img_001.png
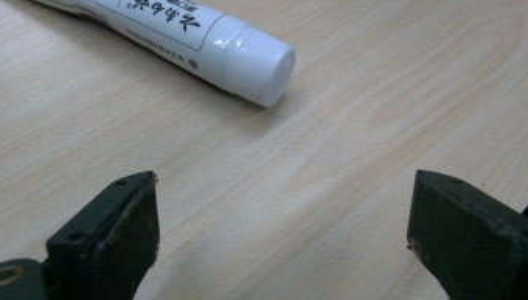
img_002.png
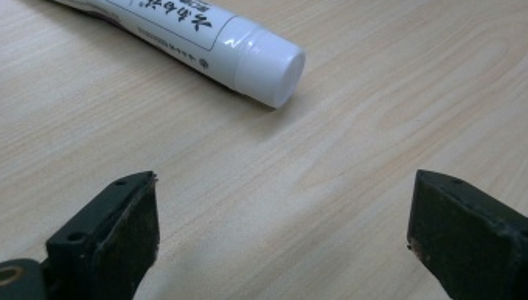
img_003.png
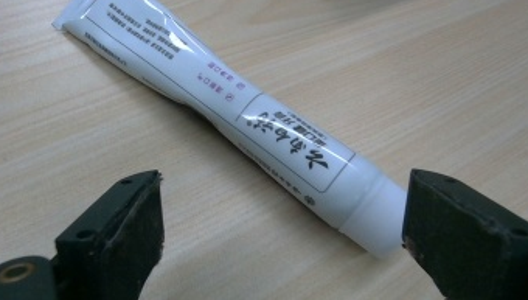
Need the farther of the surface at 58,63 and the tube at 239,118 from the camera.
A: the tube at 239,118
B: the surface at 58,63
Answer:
B
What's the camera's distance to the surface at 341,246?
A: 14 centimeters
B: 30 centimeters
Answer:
A
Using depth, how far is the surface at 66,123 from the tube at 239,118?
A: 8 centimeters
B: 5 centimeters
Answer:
A
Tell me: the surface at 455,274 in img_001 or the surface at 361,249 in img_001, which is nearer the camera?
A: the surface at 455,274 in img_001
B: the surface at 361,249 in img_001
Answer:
A
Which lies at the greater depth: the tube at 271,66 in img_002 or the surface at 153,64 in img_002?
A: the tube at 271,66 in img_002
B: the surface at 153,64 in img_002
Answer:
B
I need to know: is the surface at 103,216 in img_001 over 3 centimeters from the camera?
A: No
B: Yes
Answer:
B
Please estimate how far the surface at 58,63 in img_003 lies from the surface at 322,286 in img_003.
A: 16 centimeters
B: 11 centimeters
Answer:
A
